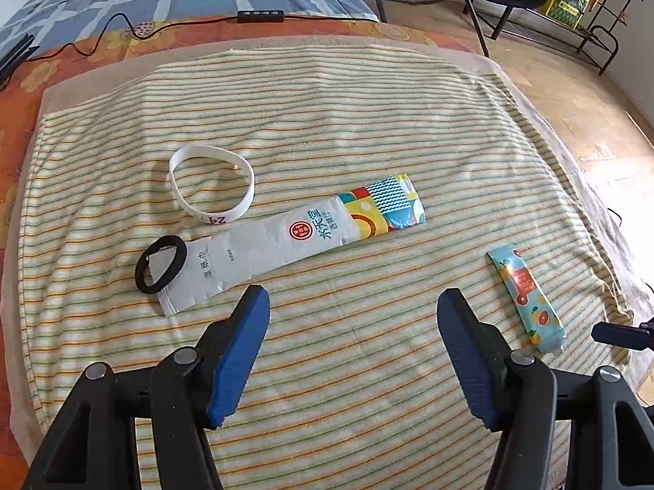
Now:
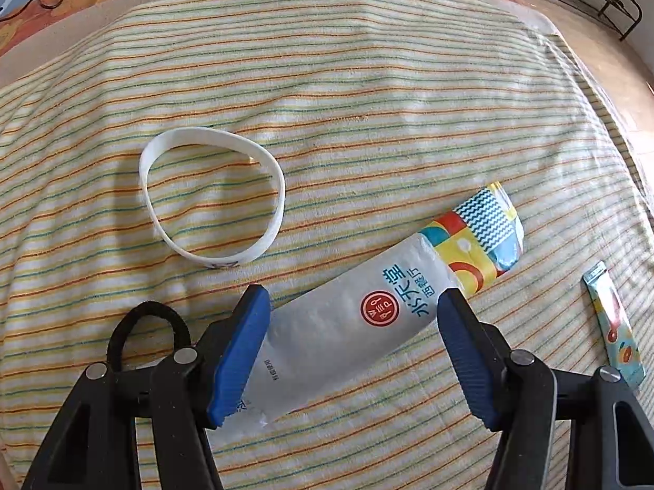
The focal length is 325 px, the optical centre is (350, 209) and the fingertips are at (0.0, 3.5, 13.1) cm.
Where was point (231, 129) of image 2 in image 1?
[224, 148]
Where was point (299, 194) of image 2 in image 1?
[263, 186]
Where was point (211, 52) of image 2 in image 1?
[213, 101]
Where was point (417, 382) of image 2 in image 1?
[334, 304]
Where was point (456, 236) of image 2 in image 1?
[361, 200]
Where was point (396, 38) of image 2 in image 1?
[340, 89]
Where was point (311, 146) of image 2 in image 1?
[273, 159]
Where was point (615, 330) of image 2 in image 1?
[524, 295]
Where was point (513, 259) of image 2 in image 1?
[406, 224]
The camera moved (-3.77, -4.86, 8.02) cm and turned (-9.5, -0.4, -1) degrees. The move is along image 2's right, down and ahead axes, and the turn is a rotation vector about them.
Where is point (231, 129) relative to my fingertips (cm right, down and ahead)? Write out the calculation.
Same point in image 1: (224, 148)
Lens distortion: small
Without the rotation = (224, 148) rotated by (9.5, 0.4, 1) degrees = (222, 88)
Parallax in y = 88 − 129 = -41 px
Pixels from centre = 88 − 209 = -121 px
Depth = (focal length × move down − pixels from centre × move ahead) ÷ parallax = (325 × (-4.86) − (-121) × 8.02) ÷ (-41) = (-1579.5 − (-970.42)) ÷ (-41) = -609.08 ÷ (-41) = 14.9 cm
Right of the camera ≈ -5.9 cm
Down from the camera ≈ -4.0 cm
From the fingertips = (right, down, depth) − fingertips = (-5.9, -4.0, 14.9) − (0.0, 3.5, 13.1) = (-5.9, -7.5, 1.8) cm
Between the fingers? no
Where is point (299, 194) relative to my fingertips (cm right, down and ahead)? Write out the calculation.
Same point in image 1: (263, 186)
Lens distortion: small
Without the rotation = (263, 186) rotated by (9.5, 0.4, 1) degrees = (264, 129)
Parallax in y = 129 − 194 = -65 px
Pixels from centre = 129 − 209 = -80 px
Depth = (focal length × move down − pixels from centre × move ahead) ÷ parallax = (325 × (-4.86) − (-80) × 8.02) ÷ (-65) = (-1579.5 − (-641.6)) ÷ (-65) = -937.9 ÷ (-65) = 14.4 cm
Right of the camera = (x − centre x) × depth ÷ focal length = (299 − 350) × 14.4 ÷ 325 = -2.3 cm
Down from the camera = (y − centre y) × depth ÷ focal length = (194 − 209) × 14.4 ÷ 325 = -0.7 cm
From the fingertips = (right, down, depth) − fingertips = (-2.3, -0.7, 14.4) − (0.0, 3.5, 13.1) = (-2.3, -4.2, 1.3) cm
Between the fingers? no
